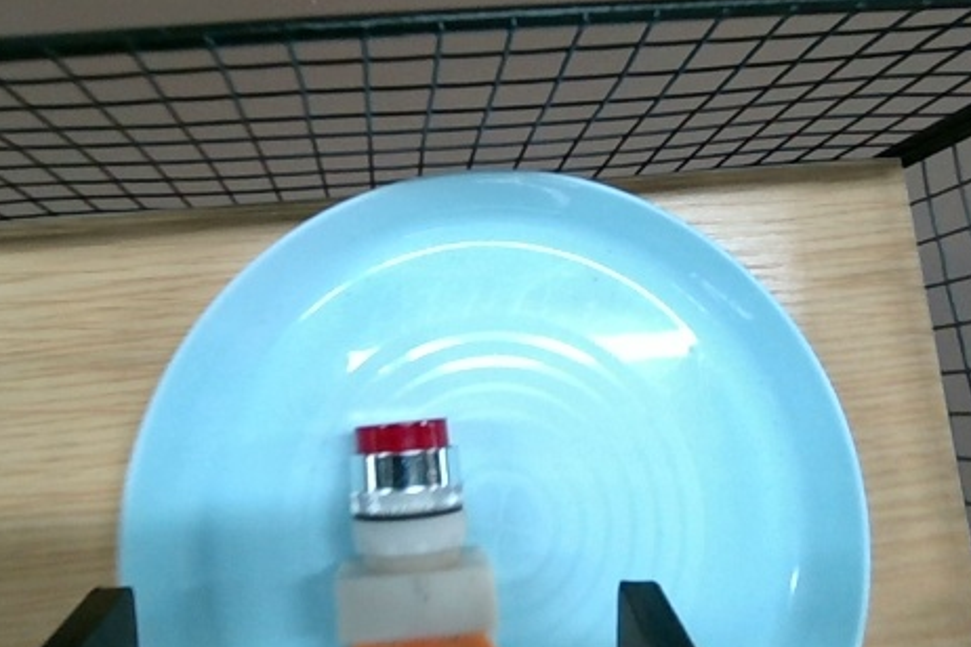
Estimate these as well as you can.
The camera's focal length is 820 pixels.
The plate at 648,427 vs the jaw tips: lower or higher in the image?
In the image, the plate at 648,427 appears higher than the jaw tips.
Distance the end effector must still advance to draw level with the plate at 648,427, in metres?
Only counting the approach direction, the plate at 648,427 is forward of the fingertip plane by 0.076 m.
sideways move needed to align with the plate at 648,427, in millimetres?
Relative to the jaws, the side-to-side position of the plate at 648,427 is 73 mm right.
